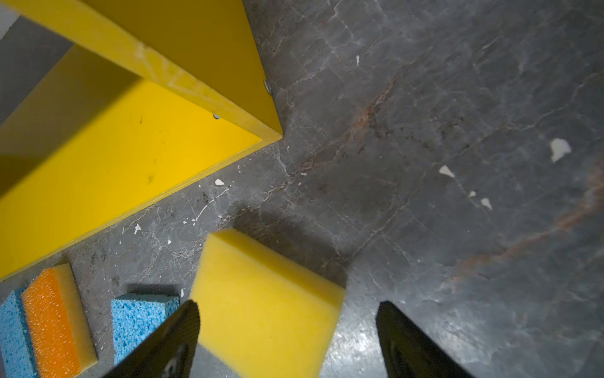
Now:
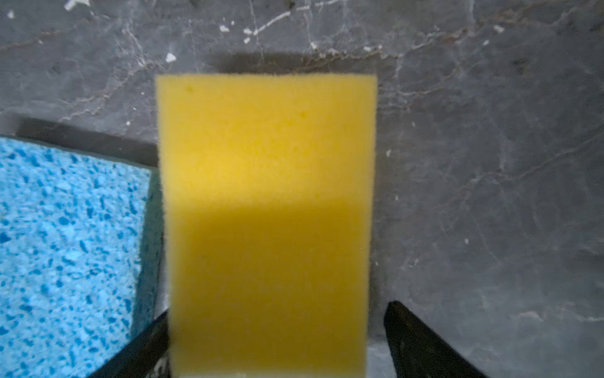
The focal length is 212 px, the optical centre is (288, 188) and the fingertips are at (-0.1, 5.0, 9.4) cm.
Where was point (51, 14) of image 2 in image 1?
[130, 238]
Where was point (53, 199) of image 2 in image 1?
[137, 323]
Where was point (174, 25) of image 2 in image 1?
[168, 227]
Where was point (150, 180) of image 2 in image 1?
[165, 308]
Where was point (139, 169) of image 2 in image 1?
[160, 303]
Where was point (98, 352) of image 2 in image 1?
out of view
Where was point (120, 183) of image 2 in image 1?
[155, 311]
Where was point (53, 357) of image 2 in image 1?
out of view
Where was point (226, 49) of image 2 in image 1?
[187, 231]
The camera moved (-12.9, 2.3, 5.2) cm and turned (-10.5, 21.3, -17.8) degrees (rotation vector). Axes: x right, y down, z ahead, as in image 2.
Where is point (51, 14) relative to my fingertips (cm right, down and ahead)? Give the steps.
Same point in image 1: (130, 238)
Lens distortion: small, but non-square pixels can throw off triangulation
Depth ~ 9.3 cm
Right of the camera ~ -10.5 cm
Down from the camera ~ -7.2 cm
Offset = (right, down, depth) - fingertips = (-10.5, -7.2, 9.3) - (-0.1, 5.0, 9.4) = (-10.4, -12.2, -0.1) cm
Would the fingertips close on that exact spot? no
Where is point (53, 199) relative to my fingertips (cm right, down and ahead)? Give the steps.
Same point in image 1: (137, 323)
Lens distortion: small
With the camera's turn undone = (137, 323) rotated by (10.5, -21.3, 17.8) degrees = (-57, 240)
Disparity in x = -57 - 53 = -110 px
Pixels from centre = -57 - 288 = -345 px
Depth = (focal length * move right - pixels from centre * move ahead) / disparity = (212 * (-12.9) - (-345) * 5.2) / (-110) = (-2734.8 - (-1794)) / (-110) = -940.8 / (-110) = 8.6 cm
Right of the camera = (x - centre x) * depth / focal length = (53 - 288) * 8.6 / 212 = -9.5 cm
Down from the camera = (y - centre y) * depth / focal length = (199 - 188) * 8.6 / 212 = 0.4 cm
Offset = (right, down, depth) - fingertips = (-9.5, 0.4, 8.6) - (-0.1, 5.0, 9.4) = (-9.4, -4.6, -0.8) cm
Would the fingertips close on that exact spot? no
